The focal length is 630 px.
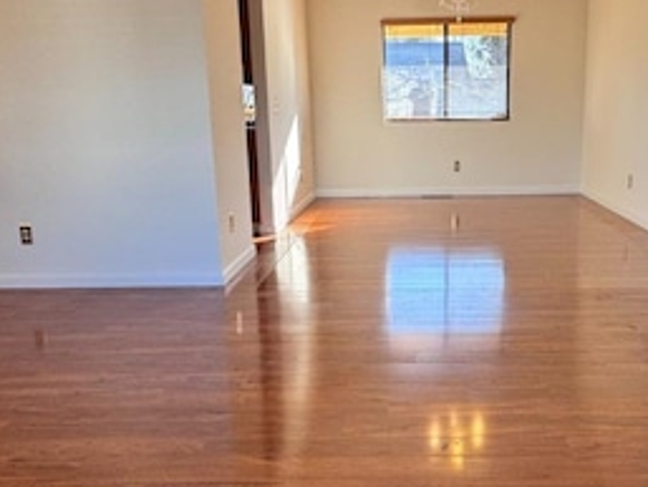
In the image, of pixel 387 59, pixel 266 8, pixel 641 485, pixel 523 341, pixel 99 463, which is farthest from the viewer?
pixel 387 59

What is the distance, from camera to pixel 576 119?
7.36 m

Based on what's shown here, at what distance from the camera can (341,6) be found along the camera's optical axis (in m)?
7.59

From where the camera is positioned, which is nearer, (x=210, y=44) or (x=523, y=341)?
(x=523, y=341)

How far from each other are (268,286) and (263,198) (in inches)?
67.7

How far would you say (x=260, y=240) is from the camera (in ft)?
17.3

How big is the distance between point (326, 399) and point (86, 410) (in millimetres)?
852

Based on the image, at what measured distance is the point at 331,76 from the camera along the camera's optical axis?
7738 mm

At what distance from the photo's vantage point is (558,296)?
3.37 m

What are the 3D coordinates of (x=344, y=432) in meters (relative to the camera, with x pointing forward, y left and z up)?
(2.05, -0.08, -0.62)

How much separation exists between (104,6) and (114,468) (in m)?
2.68

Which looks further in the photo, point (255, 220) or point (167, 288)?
point (255, 220)

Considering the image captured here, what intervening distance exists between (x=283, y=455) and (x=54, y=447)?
74 cm

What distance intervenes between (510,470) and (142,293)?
2.62m

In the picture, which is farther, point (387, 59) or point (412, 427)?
point (387, 59)

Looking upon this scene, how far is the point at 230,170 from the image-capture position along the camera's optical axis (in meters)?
4.18

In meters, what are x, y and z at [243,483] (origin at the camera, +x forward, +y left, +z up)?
(1.82, 0.21, -0.68)

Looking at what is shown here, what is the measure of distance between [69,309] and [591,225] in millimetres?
4197

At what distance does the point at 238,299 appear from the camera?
3.66 metres

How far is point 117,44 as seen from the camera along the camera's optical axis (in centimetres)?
369

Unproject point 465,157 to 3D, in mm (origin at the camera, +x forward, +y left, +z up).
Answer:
(7676, -1830, 1070)

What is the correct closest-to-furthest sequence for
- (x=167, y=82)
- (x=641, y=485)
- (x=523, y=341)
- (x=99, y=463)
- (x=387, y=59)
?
(x=641, y=485), (x=99, y=463), (x=523, y=341), (x=167, y=82), (x=387, y=59)

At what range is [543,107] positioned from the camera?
7.41 m
